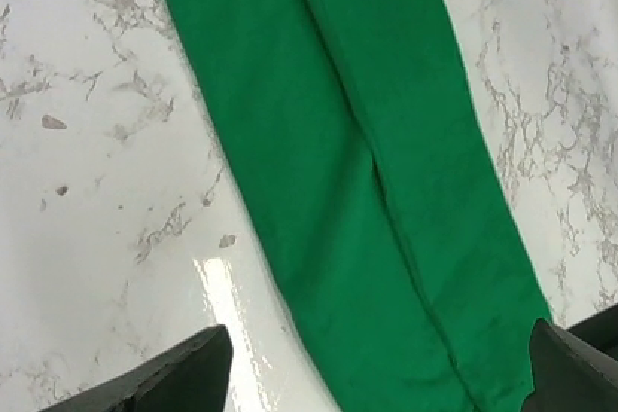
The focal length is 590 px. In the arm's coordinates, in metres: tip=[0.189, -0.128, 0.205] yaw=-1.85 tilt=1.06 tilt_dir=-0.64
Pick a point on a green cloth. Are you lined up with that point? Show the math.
Green cloth: pixel (307, 11)
Spot straight below the gripper: (186, 318)
Gap right in the image ≈ 0.063 m
Gap up in the image ≈ 0.186 m
Image right, in the arm's axes = (cos(yaw), sin(yaw)) = (cos(-1.85), sin(-1.85)) = (-0.276, -0.961)
Image up, in the arm's axes = (-sin(yaw), cos(yaw)) = (0.961, -0.276)
Move = gap right × image right + gap up × image up = 0.063 × (-0.276, -0.961) + 0.186 × (0.961, -0.276) = (0.161, -0.112) m
New position = tip + move = (0.189, -0.128) + (0.161, -0.112) = (0.350, -0.240) m
Distance to move = √(0.161² + (-0.112)²) = 0.196 m
Lined up (within 0.02 m)? 0.196 ≥ 0.02, so no
